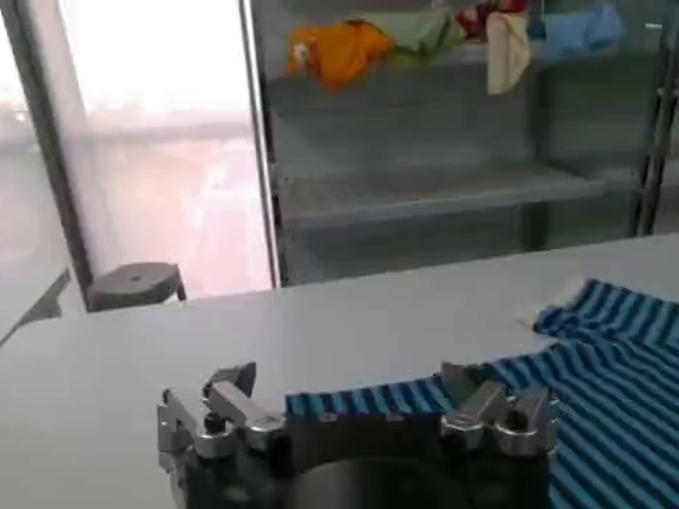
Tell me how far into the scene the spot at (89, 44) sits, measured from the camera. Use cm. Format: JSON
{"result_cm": 141}
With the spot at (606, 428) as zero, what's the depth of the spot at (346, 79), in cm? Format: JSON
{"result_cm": 69}
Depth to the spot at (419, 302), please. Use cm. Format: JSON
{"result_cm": 53}
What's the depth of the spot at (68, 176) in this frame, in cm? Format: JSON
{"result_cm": 153}
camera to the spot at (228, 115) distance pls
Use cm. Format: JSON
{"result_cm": 152}
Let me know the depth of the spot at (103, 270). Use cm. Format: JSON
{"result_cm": 165}
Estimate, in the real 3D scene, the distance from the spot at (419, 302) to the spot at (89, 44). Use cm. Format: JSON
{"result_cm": 144}
